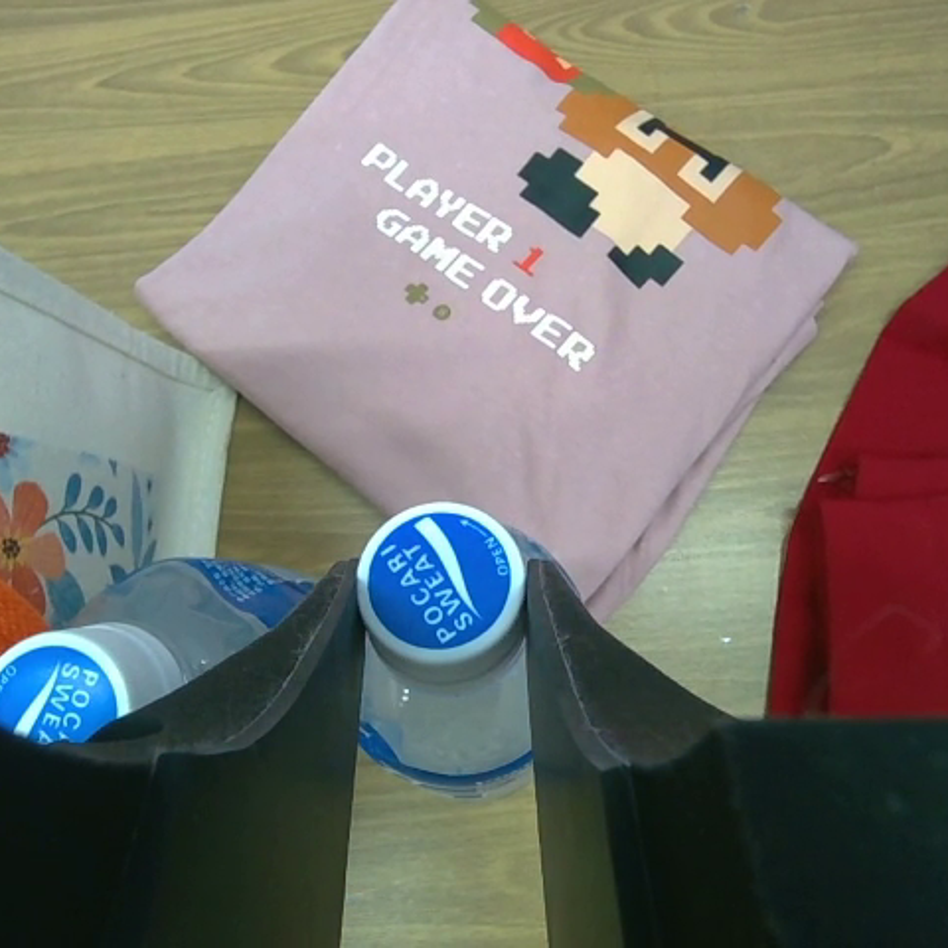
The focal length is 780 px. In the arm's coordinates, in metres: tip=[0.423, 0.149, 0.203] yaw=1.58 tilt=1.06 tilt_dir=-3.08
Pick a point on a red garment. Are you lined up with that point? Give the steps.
Red garment: at (943, 577)
Spot straight below the gripper: (445, 580)
Offset right in the image ≈ 0.169 m
Offset up in the image ≈ 0.007 m
Image right, in the arm's axes = (cos(yaw), sin(yaw)) = (cos(1.58), sin(1.58)) = (-0.009, 1.000)
Image up, in the arm's axes = (-sin(yaw), cos(yaw)) = (-1.000, -0.009)
Move = offset right × image right + offset up × image up = 0.169 × (-0.009, 1.000) + 0.007 × (-1.000, -0.009) = (-0.009, 0.169) m
New position = tip + move = (0.423, 0.149) + (-0.009, 0.169) = (0.414, 0.318) m
Distance to move = √((-0.009)² + 0.169²) = 0.169 m
Lined up (within 0.02 m)? 0.169 ≥ 0.02, so no
